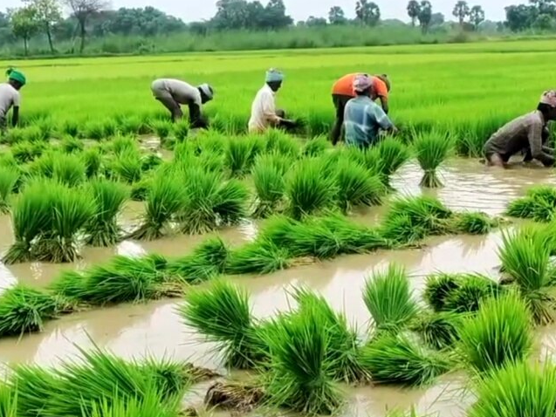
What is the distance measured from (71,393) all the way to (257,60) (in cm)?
2504

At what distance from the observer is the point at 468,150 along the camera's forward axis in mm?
8438

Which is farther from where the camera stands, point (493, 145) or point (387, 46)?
point (387, 46)

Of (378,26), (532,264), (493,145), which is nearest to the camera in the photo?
(532,264)

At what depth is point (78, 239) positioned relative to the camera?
4.99m

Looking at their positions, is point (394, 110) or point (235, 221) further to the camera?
point (394, 110)

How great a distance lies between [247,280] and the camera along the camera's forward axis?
4157mm

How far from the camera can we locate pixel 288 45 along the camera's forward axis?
45.8 metres

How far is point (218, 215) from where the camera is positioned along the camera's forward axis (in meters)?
5.46

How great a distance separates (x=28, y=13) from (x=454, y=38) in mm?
23843

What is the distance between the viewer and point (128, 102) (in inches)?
504

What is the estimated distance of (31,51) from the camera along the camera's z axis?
142 feet

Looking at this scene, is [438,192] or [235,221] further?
[438,192]

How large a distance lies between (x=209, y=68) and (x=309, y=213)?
17334 mm

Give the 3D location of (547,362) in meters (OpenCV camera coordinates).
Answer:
(0.73, 0.42, 2.30)

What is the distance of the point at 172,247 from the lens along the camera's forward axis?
497cm

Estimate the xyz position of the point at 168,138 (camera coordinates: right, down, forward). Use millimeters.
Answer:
(-1215, -776, 9359)

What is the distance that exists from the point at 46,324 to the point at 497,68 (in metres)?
16.5

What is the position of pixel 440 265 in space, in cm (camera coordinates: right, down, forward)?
(84, 30, 440)

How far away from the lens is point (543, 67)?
18.3 metres

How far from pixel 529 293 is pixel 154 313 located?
1.60 m

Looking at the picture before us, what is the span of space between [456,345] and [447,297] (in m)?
0.65

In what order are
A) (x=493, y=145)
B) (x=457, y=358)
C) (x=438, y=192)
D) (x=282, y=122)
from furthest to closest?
(x=282, y=122) → (x=493, y=145) → (x=438, y=192) → (x=457, y=358)
